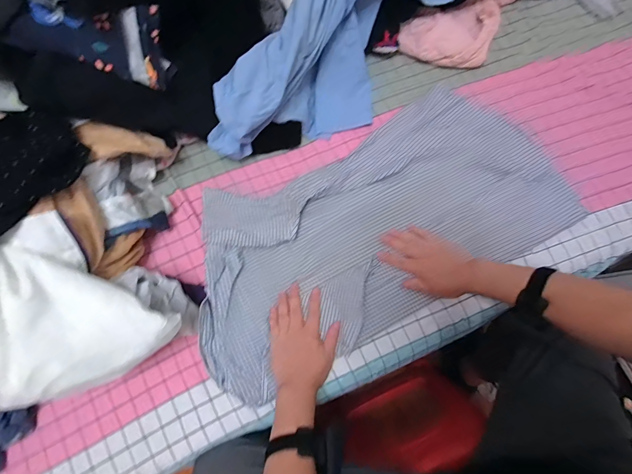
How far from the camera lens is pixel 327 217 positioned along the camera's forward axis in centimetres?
60.9

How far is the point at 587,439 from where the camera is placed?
0.487 m

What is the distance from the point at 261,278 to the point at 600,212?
2.169 ft

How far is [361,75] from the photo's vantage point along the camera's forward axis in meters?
0.659

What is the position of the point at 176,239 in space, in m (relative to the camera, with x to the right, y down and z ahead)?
(-0.268, 0.005, 0.619)

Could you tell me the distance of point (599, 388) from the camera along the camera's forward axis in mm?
496

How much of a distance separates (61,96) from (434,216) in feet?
2.121

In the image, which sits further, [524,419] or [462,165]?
[462,165]

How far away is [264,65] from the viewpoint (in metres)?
0.547

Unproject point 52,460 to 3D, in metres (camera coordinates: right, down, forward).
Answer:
(-0.426, 0.362, 0.521)

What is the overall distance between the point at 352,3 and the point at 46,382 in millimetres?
740

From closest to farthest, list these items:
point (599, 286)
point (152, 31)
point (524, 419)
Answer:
point (599, 286) < point (152, 31) < point (524, 419)

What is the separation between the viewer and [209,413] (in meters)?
0.540

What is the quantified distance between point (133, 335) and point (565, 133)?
0.865 metres

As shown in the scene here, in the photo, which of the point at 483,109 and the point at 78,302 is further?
the point at 483,109

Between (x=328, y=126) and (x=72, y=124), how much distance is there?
448 millimetres

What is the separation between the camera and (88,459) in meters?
0.520

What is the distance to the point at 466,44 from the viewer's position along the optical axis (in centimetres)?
66.5

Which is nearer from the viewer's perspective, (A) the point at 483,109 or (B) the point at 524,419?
(B) the point at 524,419

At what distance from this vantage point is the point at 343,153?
0.672 m

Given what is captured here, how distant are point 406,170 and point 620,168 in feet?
1.406

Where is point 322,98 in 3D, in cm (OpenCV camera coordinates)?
(1.4, -29.1, 67.7)

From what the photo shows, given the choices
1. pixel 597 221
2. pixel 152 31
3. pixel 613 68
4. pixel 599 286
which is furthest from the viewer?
pixel 613 68
